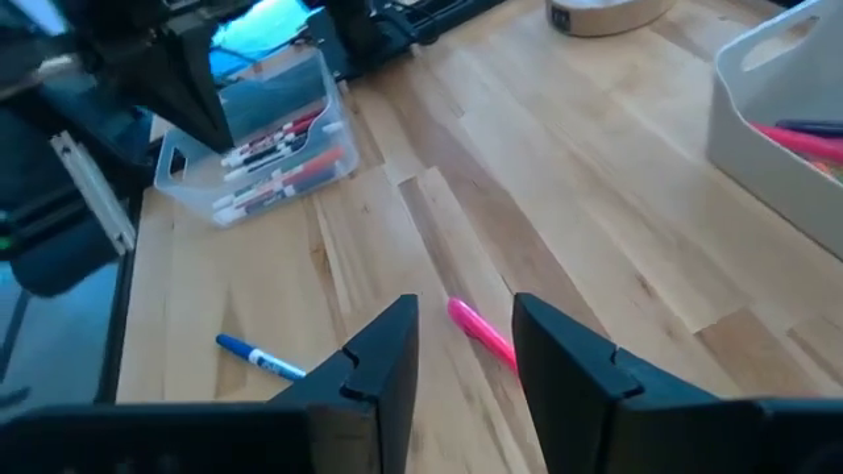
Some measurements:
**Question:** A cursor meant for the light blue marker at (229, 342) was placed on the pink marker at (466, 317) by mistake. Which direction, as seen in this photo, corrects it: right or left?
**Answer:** left

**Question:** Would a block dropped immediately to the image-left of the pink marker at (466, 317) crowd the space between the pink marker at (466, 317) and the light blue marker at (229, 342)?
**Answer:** yes

